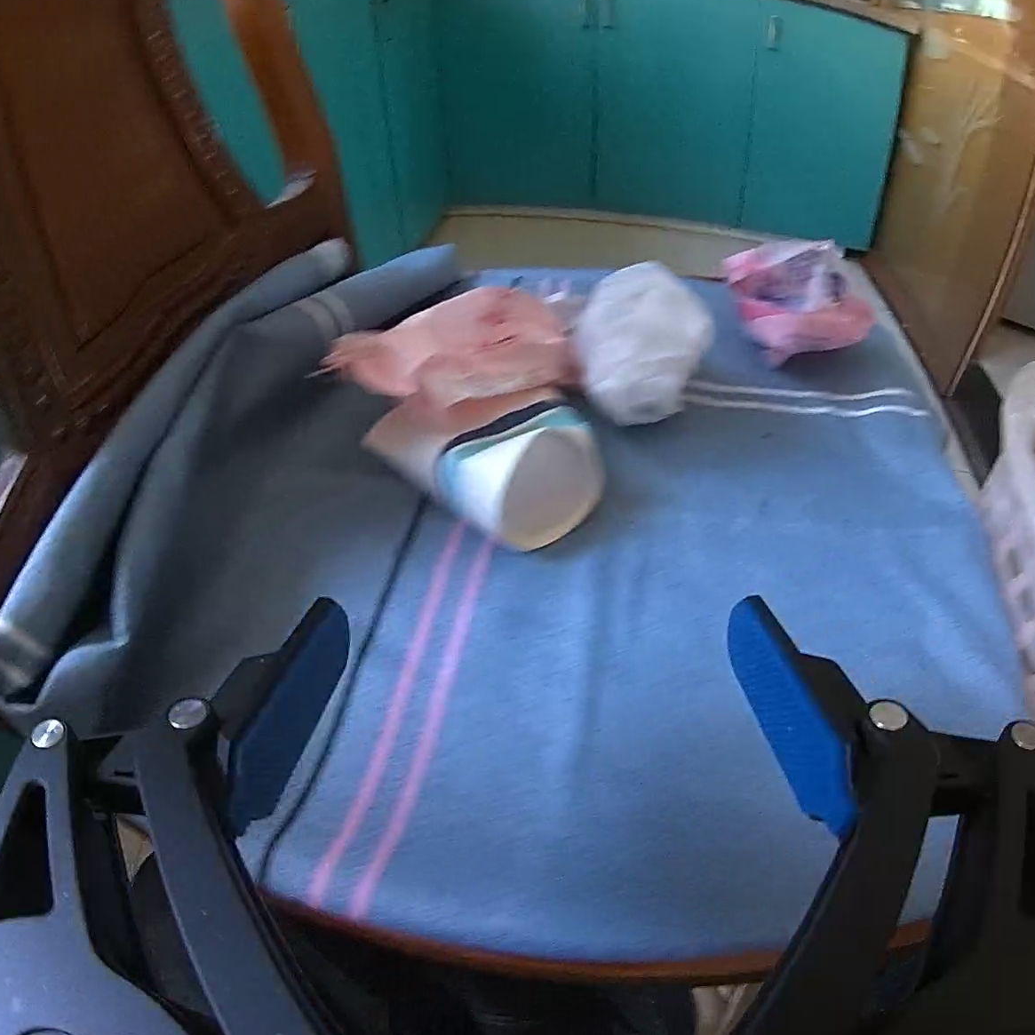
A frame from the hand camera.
How wide is the white scrunched plastic bag at <644, 330>, so I know how far to open the claw?
Options: 0.09 meters | 0.13 meters | 0.06 meters | 0.04 meters
-> 0.06 meters
